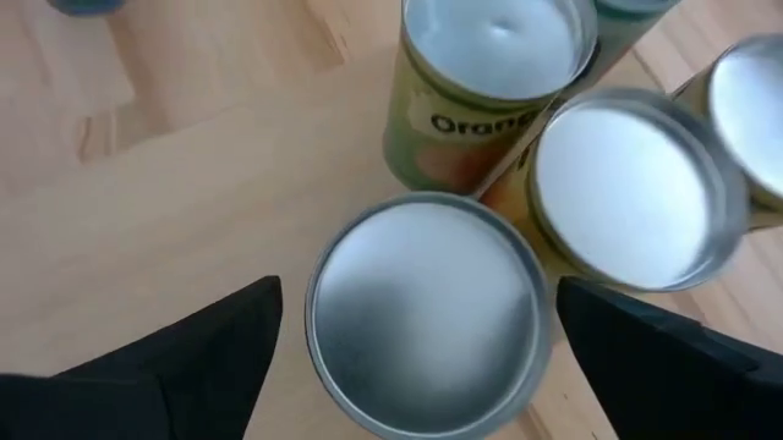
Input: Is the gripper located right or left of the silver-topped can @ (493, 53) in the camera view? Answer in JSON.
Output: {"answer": "left"}
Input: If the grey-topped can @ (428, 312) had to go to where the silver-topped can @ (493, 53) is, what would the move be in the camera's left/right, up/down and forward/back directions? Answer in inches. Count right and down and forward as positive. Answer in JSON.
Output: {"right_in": 1.0, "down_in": -3.2, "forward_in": 1.0}
